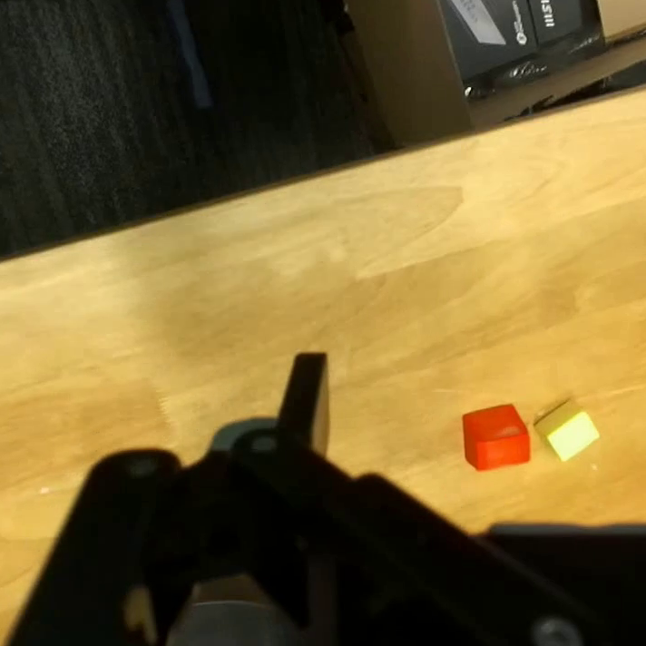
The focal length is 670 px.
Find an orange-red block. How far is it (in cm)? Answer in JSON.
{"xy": [494, 427], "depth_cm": 47.5}
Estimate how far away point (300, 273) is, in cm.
42.3
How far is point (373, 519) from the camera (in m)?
0.088
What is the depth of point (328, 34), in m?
1.098
